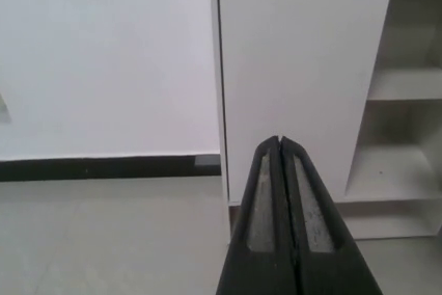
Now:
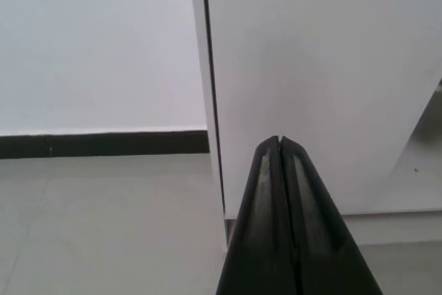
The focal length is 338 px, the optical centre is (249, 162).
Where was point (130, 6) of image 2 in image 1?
[163, 57]
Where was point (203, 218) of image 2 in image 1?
[211, 222]
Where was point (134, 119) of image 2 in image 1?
[157, 145]
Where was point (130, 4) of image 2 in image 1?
[163, 56]
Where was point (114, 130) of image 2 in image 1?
[141, 154]
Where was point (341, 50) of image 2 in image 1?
[303, 64]
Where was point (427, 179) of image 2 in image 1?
[386, 177]
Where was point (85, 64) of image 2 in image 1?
[126, 100]
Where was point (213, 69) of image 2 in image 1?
[226, 77]
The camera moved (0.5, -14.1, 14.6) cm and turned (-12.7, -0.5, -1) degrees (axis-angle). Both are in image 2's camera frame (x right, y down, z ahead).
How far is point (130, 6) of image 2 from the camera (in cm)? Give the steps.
Same point in image 1: (163, 57)
Lens distortion: small
With the camera's turn undone = (163, 57) rotated by (12.7, 0.5, 1) degrees = (160, -34)
Parallax in y = -34 - 6 = -40 px
Pixels from centre = -34 - 162 = -196 px
Depth = (focal length · move down - pixels from centre · move ahead) / parallax = (338 · (-14.1) - (-196) · 14.6) / (-40) = (-4765.8 - (-2861.6)) / (-40) = -1904.2 / (-40) = 47.6 cm
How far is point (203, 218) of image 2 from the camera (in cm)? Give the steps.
Same point in image 1: (211, 222)
Lens distortion: small
With the camera's turn undone = (211, 222) rotated by (12.7, 0.5, 1) degrees = (214, 146)
Parallax in y = 146 - 218 = -72 px
Pixels from centre = 146 - 162 = -16 px
Depth = (focal length · move down - pixels from centre · move ahead) / parallax = (338 · (-14.1) - (-16) · 14.6) / (-72) = (-4765.8 - (-233.6)) / (-72) = -4532.2 / (-72) = 62.9 cm
